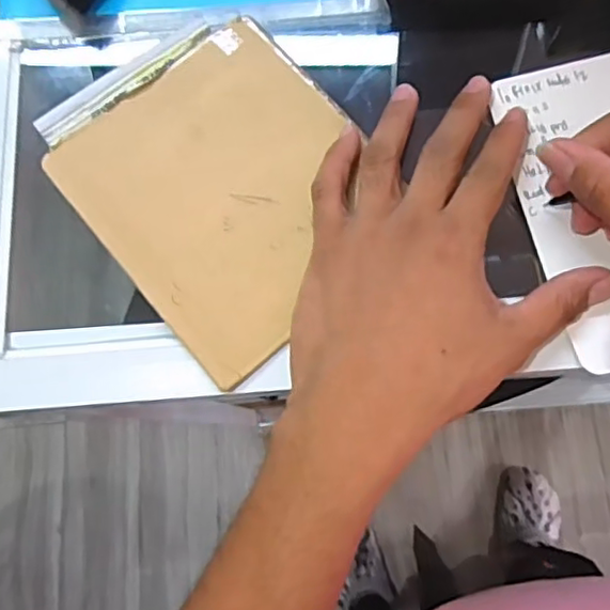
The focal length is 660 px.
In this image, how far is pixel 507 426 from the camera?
1.300 metres

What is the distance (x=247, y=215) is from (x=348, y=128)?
2.71 inches

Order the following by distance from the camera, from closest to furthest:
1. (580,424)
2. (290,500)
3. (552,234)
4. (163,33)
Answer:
1. (290,500)
2. (552,234)
3. (163,33)
4. (580,424)

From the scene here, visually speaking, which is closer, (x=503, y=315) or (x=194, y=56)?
(x=503, y=315)

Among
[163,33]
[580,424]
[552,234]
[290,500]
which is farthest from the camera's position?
[580,424]

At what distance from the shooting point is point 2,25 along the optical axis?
14.56 inches

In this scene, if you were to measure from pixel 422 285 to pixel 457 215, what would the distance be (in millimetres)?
38

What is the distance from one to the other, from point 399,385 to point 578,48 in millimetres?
405

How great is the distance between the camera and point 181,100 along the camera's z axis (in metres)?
0.352

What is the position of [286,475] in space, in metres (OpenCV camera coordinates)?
(-0.007, 0.069, 0.278)

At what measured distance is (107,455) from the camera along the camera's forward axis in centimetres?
134.4

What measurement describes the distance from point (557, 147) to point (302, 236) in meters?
0.130

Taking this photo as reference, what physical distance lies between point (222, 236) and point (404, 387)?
0.125 m

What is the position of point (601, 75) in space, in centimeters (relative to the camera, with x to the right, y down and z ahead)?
(16.0, -12.4, 33.7)

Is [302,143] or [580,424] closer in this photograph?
[302,143]

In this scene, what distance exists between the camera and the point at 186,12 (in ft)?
1.203

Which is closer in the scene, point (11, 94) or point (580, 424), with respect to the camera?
point (11, 94)

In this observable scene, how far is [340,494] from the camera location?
0.267 meters

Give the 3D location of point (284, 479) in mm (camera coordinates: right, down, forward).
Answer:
(-7, 70, 278)

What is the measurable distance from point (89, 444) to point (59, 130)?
110.1 cm

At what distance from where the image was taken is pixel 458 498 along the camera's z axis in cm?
128.3

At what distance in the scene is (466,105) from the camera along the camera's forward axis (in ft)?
1.065

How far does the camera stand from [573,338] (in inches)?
12.32
